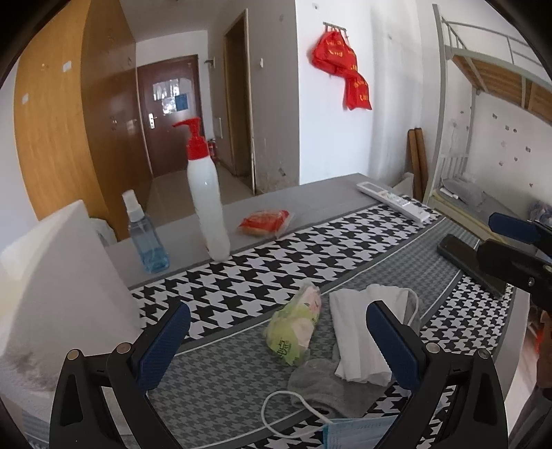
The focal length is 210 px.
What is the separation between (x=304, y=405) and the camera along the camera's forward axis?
0.139m

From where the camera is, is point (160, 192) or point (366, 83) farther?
point (160, 192)

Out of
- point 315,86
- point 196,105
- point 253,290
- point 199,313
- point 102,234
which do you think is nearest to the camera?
point 199,313

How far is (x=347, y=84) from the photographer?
1.093 meters

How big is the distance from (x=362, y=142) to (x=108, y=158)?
1.900 metres

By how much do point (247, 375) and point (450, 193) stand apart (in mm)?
1601

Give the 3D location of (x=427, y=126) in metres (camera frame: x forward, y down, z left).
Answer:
(1.612, -1.220, -1.615)

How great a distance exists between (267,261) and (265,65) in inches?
64.10

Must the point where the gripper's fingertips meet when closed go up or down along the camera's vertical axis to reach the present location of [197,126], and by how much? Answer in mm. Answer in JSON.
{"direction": "up", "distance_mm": 169}

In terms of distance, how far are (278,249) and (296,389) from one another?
0.657 feet

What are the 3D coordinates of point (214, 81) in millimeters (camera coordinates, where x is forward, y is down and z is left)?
(2374, -2326, 926)

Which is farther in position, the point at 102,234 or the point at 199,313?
the point at 102,234

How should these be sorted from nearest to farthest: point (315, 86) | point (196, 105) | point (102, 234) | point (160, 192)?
point (102, 234) < point (315, 86) < point (160, 192) < point (196, 105)

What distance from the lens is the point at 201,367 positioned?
173 millimetres

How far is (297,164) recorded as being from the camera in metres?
1.347

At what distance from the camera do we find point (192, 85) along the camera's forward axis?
2.543m

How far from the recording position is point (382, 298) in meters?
0.204

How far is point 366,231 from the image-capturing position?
0.345 meters

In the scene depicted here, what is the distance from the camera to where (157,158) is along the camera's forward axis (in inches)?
115.02

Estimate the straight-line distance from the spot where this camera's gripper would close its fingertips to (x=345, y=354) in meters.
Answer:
0.099

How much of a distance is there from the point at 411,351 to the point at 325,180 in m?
0.516

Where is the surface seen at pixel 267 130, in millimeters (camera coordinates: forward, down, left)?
(1544, -883, 84)

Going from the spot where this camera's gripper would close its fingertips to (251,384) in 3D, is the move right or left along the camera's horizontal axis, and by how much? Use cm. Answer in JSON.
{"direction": "left", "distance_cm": 2.4}

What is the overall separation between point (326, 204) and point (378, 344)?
0.364m

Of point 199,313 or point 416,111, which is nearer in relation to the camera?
point 199,313

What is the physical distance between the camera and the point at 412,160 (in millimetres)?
1794

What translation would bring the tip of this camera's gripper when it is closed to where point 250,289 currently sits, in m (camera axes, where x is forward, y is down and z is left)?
(0.126, 0.026, 0.033)
